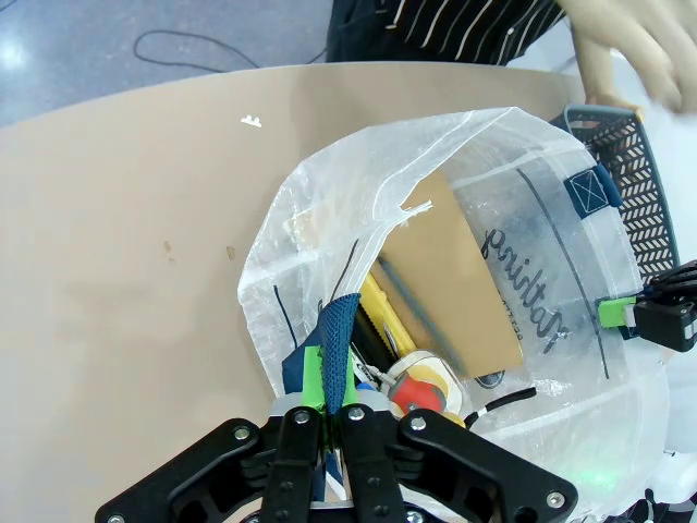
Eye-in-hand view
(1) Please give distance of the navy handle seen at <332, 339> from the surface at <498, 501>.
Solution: Around 0.075 metres
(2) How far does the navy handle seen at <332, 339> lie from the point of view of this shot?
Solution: Around 0.133 metres
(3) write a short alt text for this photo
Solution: a black robot gripper holds the strap of a translucent white bag filled with assorted items on a beige table.
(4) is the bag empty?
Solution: no, there are several things in it
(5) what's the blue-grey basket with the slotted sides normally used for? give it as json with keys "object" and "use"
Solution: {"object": "basket", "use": "holding and organizing small items"}
